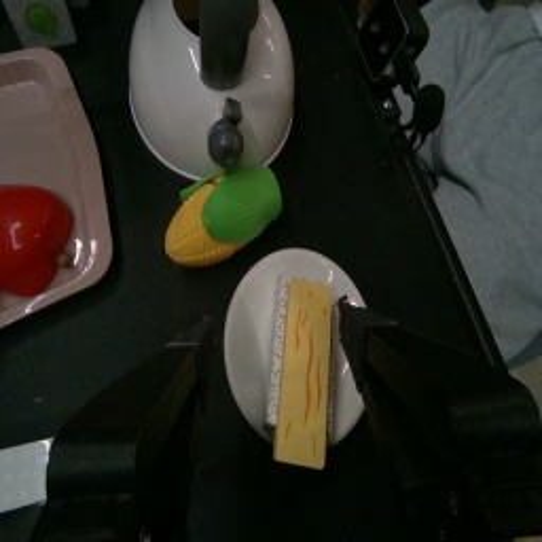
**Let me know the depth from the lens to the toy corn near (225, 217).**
0.183 meters.

